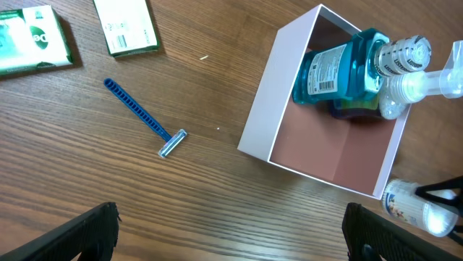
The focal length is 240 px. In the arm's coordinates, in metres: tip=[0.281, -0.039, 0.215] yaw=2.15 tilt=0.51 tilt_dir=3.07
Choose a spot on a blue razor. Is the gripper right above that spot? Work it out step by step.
Blue razor: pixel (172, 141)
Spot straight below the gripper: (175, 148)
Offset right in the picture: about -0.003 m
Offset up in the picture: about 0.009 m
Picture right, in the arm's axes = (cos(yaw), sin(yaw)) = (cos(2.15), sin(2.15)) = (-0.547, 0.837)
Picture up, in the arm's axes = (-sin(yaw), cos(yaw)) = (-0.837, -0.547)
Move = offset right * picture right + offset up * picture up = -0.003 * (-0.547, 0.837) + 0.009 * (-0.837, -0.547) = (-0.006, -0.007) m
New position = tip + move = (0.281, -0.039) + (-0.006, -0.007) = (0.275, -0.046) m
Distance to move = sqrt((-0.006)^2 + (-0.007)^2) = 0.009 m
Lined up (within 0.02 m)? 0.009 < 0.02, so yes
